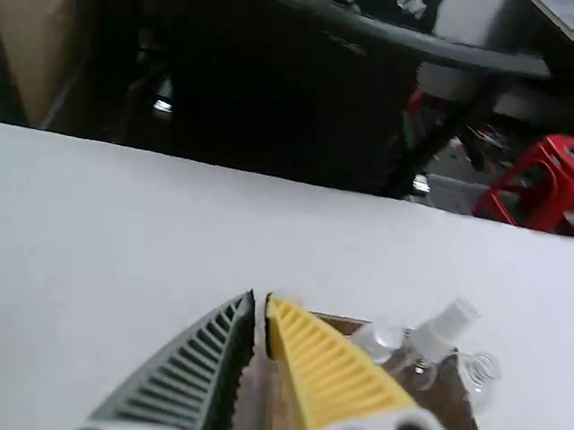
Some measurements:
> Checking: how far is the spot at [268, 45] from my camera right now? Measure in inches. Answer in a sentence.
The z-distance from the camera to the spot at [268, 45] is 17.5 inches.
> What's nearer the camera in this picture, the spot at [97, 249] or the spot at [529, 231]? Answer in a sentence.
Looking at the spot at [97, 249] and the spot at [529, 231], what sits nearer the lens is the spot at [97, 249].
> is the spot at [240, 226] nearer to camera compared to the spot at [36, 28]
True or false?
true
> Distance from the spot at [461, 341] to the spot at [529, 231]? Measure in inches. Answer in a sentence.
As the crow flies, the spot at [529, 231] to the spot at [461, 341] is 7.4 inches.
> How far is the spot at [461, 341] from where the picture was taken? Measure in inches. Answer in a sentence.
The picture puts the spot at [461, 341] at a depth of 14.5 inches.
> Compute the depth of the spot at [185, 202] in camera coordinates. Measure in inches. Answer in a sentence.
Relative to the camera, the spot at [185, 202] sits at a depth of 14.8 inches.
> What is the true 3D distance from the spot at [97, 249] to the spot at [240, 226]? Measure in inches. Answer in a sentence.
The spot at [240, 226] lies at a distance from the spot at [97, 249] of about 4.8 inches.
